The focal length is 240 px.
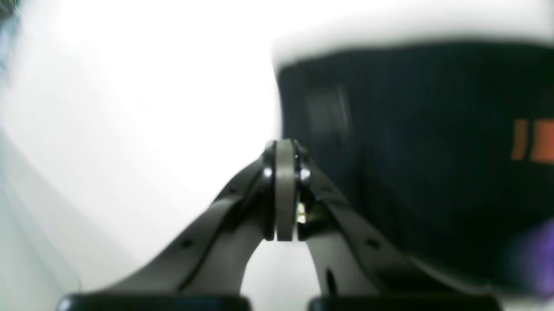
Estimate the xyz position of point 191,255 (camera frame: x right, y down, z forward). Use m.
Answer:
(-0.023, 0.025, 0.060)

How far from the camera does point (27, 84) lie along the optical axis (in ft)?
1.316

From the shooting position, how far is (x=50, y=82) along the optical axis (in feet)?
1.319

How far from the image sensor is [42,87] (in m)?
0.400

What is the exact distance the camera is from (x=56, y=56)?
408mm

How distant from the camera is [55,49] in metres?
0.409

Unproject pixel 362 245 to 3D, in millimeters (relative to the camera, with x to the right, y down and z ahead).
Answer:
(22, 23, 62)

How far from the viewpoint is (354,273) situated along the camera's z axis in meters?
0.060

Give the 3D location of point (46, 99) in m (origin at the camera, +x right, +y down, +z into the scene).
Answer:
(-0.405, -0.102, 0.398)

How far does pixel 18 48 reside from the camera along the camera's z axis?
0.411m

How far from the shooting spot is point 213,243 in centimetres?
6.5

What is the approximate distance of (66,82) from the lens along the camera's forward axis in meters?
0.402
